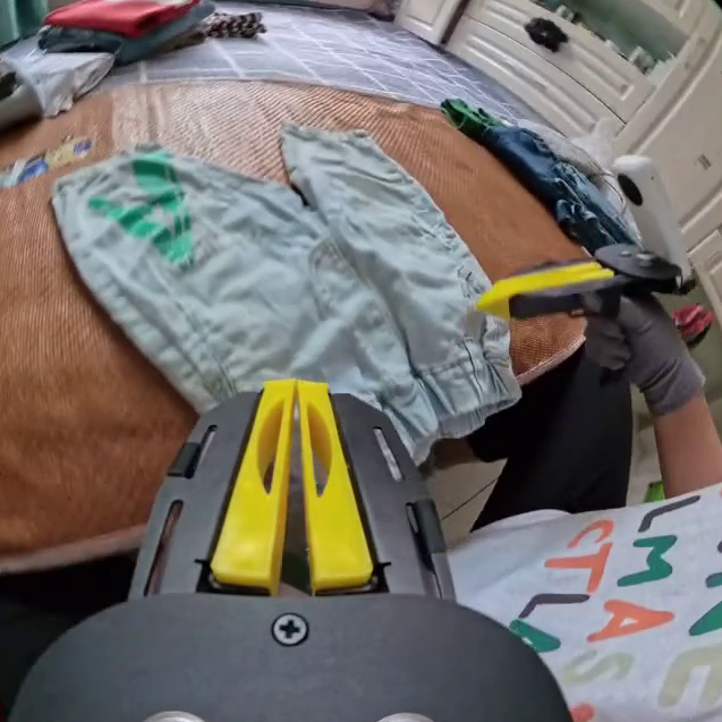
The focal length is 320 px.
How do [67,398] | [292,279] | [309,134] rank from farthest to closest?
[309,134], [292,279], [67,398]

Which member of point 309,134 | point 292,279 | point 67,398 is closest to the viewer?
point 67,398

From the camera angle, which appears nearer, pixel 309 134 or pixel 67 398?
pixel 67 398

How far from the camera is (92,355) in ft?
0.659

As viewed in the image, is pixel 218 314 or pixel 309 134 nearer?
pixel 218 314

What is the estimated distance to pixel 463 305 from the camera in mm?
376

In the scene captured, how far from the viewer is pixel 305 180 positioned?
397 mm

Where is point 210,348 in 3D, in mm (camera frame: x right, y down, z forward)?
(-123, -12, 242)

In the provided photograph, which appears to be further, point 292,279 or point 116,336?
point 292,279

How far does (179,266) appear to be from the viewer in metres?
0.265

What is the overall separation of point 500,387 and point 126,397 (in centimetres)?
38.5

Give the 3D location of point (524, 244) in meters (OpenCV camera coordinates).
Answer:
(0.318, -0.222, 0.560)

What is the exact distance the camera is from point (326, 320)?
1.002ft

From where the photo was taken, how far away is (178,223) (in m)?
0.288

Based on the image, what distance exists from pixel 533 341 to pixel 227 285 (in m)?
0.435

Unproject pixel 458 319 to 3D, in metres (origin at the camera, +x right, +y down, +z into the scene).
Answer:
(0.114, -0.049, 0.366)

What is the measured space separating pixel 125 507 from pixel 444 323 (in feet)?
1.162

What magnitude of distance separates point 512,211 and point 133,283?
0.692 meters

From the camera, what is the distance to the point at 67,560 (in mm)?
144

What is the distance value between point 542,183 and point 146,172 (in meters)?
0.884

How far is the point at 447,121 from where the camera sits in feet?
2.499

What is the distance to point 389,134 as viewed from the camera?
58.1 cm

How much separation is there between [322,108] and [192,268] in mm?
528
